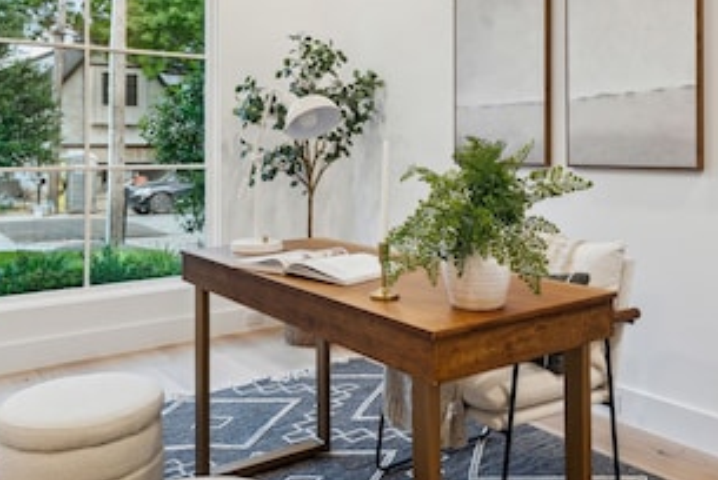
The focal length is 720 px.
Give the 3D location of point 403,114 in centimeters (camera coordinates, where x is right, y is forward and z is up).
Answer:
(27, 428, 77)

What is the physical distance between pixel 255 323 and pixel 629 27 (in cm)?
298

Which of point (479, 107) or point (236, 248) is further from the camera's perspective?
point (479, 107)

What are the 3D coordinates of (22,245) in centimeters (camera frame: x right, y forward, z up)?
(-186, 410, -2)

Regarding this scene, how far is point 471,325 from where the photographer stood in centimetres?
157

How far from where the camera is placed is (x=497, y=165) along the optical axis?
1688 mm

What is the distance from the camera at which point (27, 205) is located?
13.3ft

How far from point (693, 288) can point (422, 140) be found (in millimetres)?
1783

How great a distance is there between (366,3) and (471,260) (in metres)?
3.22

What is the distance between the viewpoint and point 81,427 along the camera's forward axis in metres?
1.98

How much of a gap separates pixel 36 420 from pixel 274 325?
9.66 feet

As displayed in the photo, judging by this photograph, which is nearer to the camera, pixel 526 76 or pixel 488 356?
pixel 488 356

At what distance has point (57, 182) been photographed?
13.5 ft

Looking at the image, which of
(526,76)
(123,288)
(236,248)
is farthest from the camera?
(123,288)

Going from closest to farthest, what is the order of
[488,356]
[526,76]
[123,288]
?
[488,356], [526,76], [123,288]

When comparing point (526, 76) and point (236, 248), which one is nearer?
point (236, 248)

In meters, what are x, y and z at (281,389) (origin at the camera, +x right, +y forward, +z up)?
(-0.37, 3.62, -0.71)

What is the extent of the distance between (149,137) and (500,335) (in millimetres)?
3337

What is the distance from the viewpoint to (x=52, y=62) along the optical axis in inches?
159

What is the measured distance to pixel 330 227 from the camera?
4954 millimetres

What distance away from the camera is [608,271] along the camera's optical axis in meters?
2.44

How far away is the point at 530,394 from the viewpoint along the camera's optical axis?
227cm

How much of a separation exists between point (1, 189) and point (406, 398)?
277 cm
